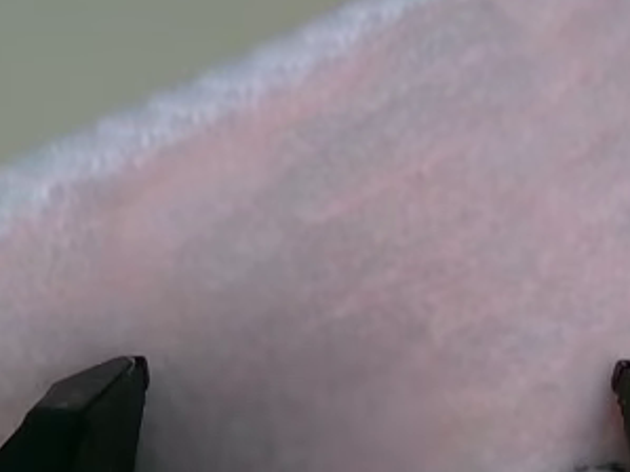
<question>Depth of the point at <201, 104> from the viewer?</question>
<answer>15.8 centimetres</answer>
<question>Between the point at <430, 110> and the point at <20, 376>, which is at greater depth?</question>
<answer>the point at <430, 110></answer>
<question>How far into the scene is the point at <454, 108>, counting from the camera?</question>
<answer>15.9 centimetres</answer>
